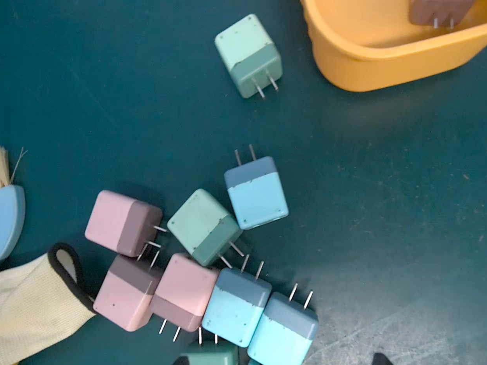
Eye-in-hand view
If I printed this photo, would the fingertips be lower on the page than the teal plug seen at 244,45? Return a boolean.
true
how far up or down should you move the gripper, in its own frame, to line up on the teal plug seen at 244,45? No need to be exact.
up by 10 centimeters
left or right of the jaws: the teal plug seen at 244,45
left
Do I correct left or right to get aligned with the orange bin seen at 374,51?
right
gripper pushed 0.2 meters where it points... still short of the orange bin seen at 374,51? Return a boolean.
false
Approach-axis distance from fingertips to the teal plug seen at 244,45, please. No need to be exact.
18 centimeters
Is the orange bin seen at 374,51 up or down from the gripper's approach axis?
up
